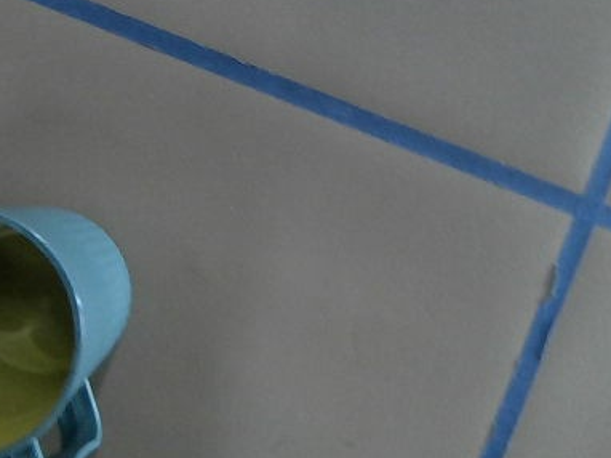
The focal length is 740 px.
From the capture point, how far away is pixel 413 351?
1.113ft

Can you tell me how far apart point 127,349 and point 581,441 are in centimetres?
21.0

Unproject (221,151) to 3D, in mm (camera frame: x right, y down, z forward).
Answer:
(-38, -35, 333)

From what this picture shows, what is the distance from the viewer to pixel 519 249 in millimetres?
339

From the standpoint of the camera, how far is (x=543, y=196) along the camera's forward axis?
0.338 m

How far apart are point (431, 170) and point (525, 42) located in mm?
72

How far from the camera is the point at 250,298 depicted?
1.103 feet

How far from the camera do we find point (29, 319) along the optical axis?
320 millimetres

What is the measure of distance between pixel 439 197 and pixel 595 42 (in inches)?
3.95

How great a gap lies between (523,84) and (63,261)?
0.215 m

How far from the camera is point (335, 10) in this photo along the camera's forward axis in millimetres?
333

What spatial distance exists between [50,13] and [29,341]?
0.147 meters

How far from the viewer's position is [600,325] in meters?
0.341

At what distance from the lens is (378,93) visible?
0.335 meters

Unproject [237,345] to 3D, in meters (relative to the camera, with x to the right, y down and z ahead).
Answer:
(-0.031, 0.053, 0.337)

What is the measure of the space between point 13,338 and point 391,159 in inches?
7.23

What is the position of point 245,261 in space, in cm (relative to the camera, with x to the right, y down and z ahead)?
(-2.7, 1.5, 33.6)

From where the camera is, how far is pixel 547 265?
34.0 centimetres
